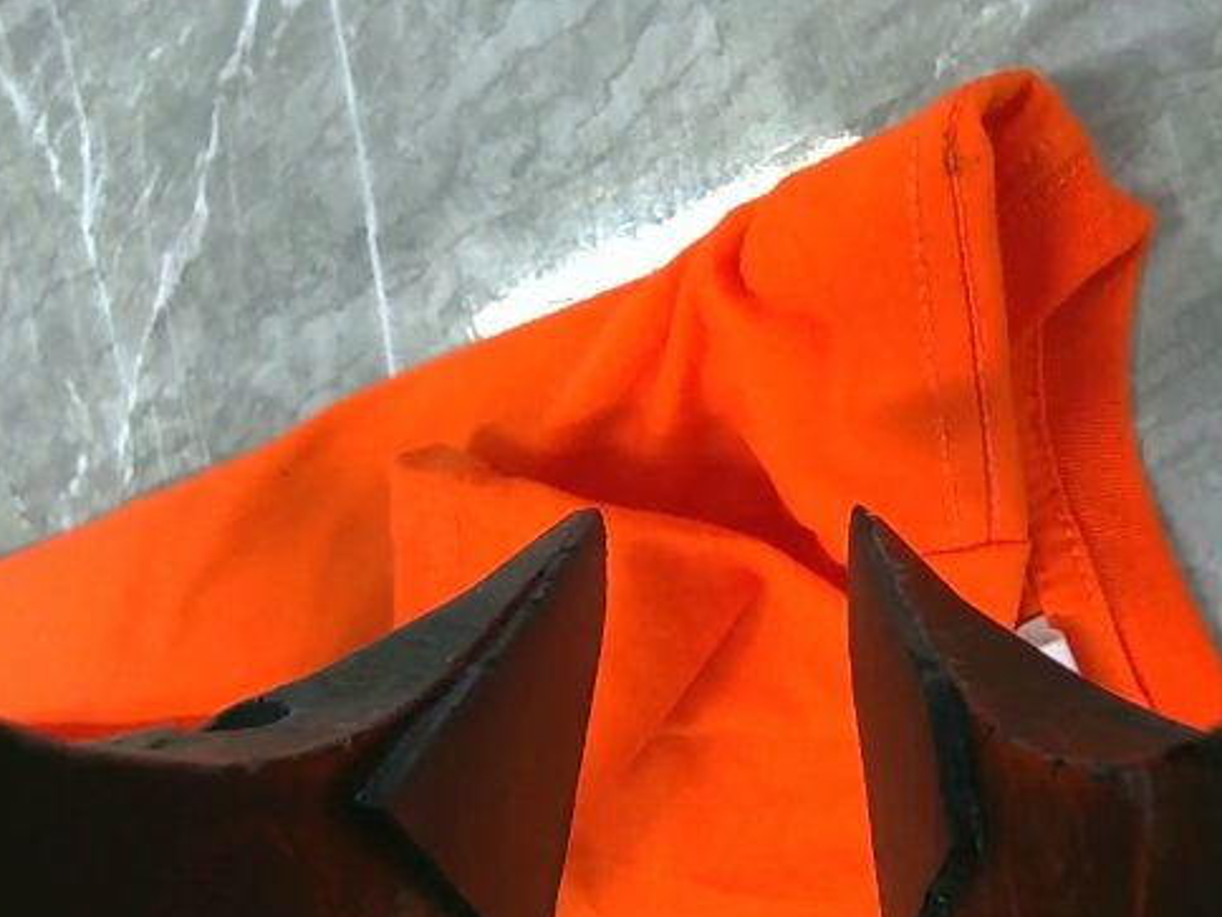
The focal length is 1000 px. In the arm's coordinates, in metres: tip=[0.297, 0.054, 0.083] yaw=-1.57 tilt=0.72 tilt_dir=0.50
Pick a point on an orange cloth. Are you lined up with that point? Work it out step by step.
Orange cloth: at (897, 337)
Where the gripper would land, going straight down: (822, 456)
Error right in the picture: about 0.015 m
Error up in the picture: about 0.025 m
Picture right, in the arm's axes = (cos(yaw), sin(yaw)) = (cos(-1.57), sin(-1.57)) = (0.001, -1.000)
Picture up, in the arm's axes = (-sin(yaw), cos(yaw)) = (1.000, 0.001)
Move = error right * picture right + error up * picture up = 0.015 * (0.001, -1.000) + 0.025 * (1.000, 0.001) = (0.025, -0.015) m
Goal = tip + move = (0.297, 0.054) + (0.025, -0.015) = (0.322, 0.039) m
Distance to move = sqrt(0.025^2 + (-0.015)^2) = 0.029 m
Lined up (within 0.02 m)? 0.029 >= 0.02, so no
